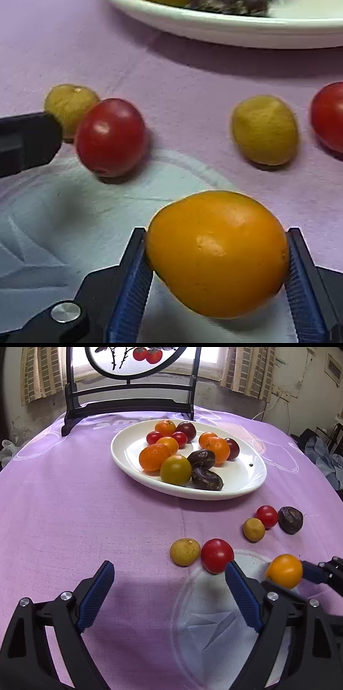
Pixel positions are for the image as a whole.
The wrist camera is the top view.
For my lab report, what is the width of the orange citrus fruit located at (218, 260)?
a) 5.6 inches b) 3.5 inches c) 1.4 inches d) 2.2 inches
c
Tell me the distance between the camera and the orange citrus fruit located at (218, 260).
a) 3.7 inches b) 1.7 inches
a
